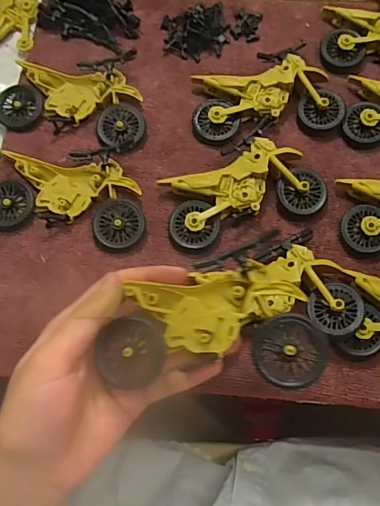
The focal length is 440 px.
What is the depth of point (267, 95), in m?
0.336
